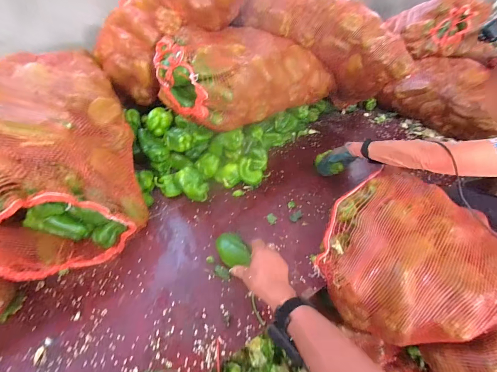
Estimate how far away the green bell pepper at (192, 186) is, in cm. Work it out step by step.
Opposite edges: (180, 169), (206, 200)
True size ≈ 13.9 cm
Apparent size = √((206 - 180)² + (200 - 169)²) = 40 px
Focal length ≈ 250 px
Distance from the camera = focal length × true size / apparent size = 250 × 13.9 / 40 = 86.9 cm
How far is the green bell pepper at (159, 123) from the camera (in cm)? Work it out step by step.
Opposite edges: (170, 110), (151, 132)
True size ≈ 10.9 cm
Apparent size = √((170 - 151)² + (132 - 110)²) = 29 px
Distance from the camera = focal length × true size / apparent size = 250 × 10.9 / 29 = 94.0 cm
